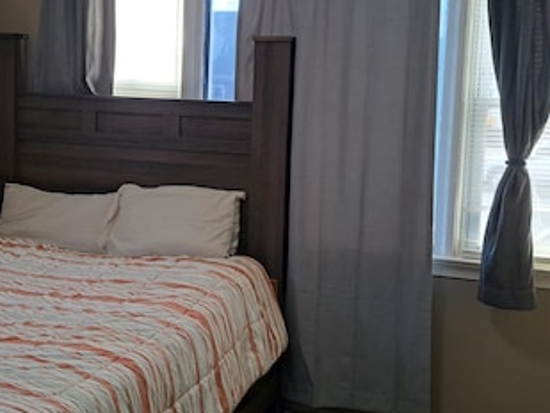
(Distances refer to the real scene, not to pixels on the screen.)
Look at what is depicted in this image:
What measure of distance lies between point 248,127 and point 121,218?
70cm

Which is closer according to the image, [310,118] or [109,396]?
[109,396]

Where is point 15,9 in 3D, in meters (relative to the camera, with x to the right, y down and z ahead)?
(-1.31, -0.99, 4.03)

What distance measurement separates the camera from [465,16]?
345cm

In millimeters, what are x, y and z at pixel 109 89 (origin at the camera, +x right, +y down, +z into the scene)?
(-797, -561, 3915)

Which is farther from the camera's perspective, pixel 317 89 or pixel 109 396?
pixel 317 89

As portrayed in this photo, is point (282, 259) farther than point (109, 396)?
Yes

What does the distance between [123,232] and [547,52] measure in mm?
1906

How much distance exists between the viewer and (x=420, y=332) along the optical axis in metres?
3.57

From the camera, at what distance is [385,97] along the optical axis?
3510mm

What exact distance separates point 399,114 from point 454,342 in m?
0.99

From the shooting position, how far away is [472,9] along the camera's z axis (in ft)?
11.3

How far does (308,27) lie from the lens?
11.7 ft

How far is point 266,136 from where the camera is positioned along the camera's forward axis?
3640mm

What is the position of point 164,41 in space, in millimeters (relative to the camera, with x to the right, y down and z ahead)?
(-524, -782, 3872)

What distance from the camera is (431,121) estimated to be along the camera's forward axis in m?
3.47

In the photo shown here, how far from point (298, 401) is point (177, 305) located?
1.09 meters

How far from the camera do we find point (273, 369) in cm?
366

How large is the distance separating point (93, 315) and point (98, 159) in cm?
135

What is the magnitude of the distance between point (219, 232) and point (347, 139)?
68 cm

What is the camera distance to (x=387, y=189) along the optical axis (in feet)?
11.6
